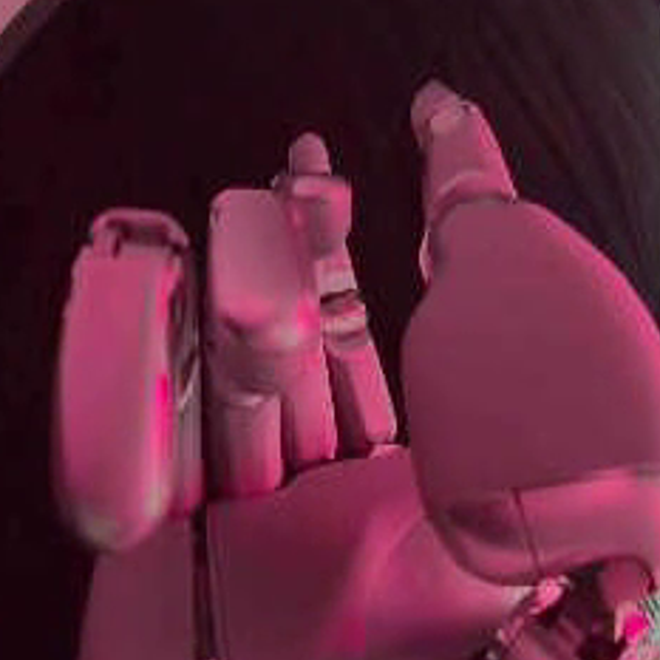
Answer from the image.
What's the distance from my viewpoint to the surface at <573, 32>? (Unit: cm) 91.5
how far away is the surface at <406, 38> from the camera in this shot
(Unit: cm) 65.3
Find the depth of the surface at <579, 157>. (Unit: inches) 35.8
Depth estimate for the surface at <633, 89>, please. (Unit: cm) 110.1
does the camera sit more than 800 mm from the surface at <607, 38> Yep.
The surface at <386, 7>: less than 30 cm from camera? Nope.
